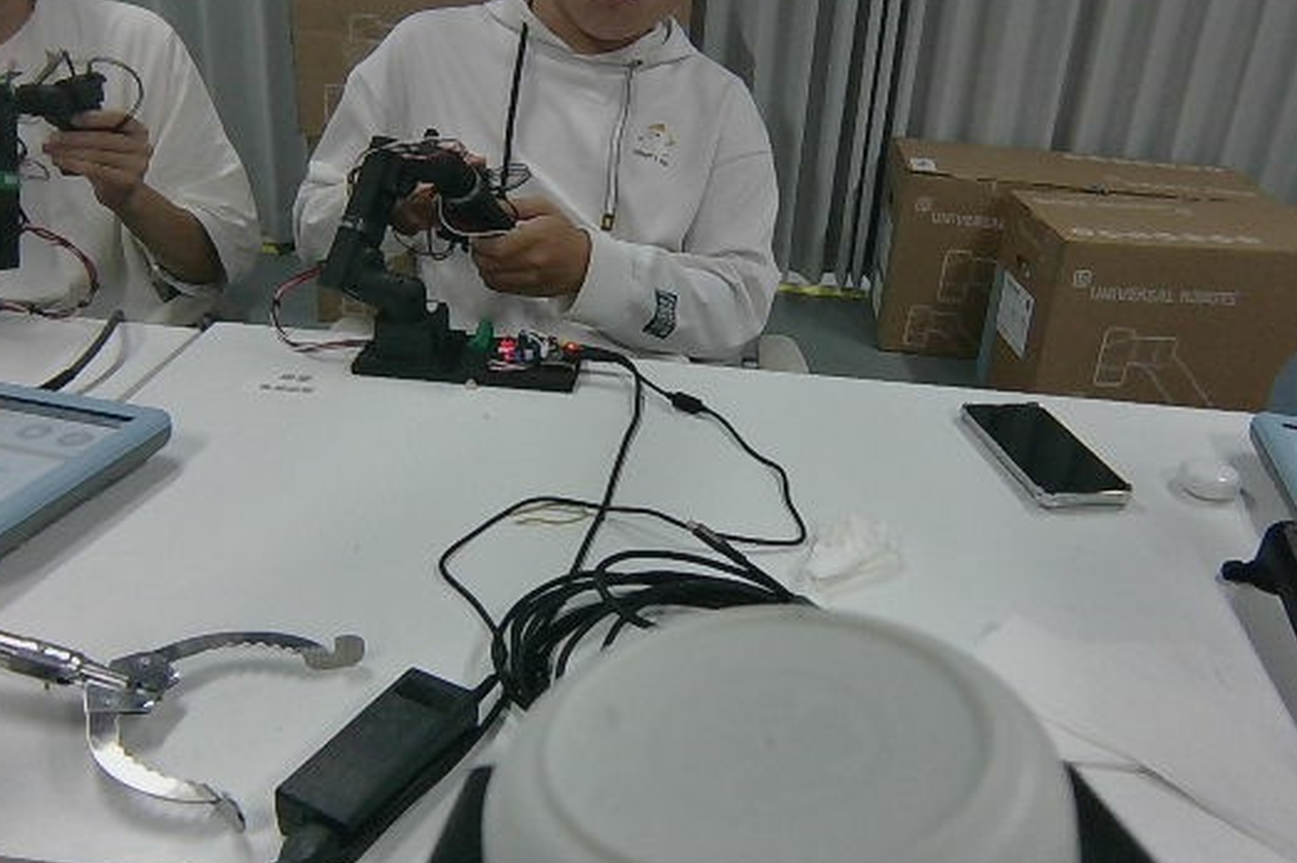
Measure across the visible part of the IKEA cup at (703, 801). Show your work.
Physical size ≈ 6.0 cm
Edge pixels: (487, 801), (1072, 801)
Size in the image = 1072 - 487 = 585 px
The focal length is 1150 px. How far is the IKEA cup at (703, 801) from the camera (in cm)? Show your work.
Distance = focal length · physical size / size in the image = 1150 · 6.0 / 585 = 11.8 cm
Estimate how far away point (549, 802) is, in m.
0.113
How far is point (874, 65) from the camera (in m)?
3.116
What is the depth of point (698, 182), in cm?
140.3
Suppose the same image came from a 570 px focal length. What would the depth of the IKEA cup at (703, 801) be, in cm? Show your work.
Distance = focal length · physical size / size in the image = 570 · 6.0 / 585 = 5.8 cm
